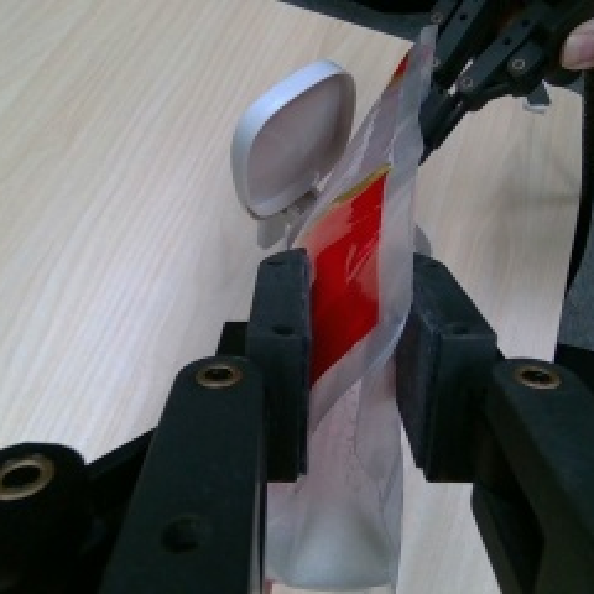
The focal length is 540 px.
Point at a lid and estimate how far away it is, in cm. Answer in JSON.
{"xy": [293, 127], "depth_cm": 25.6}
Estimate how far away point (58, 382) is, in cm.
35.5
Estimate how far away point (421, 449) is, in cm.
9.1
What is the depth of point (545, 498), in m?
0.06
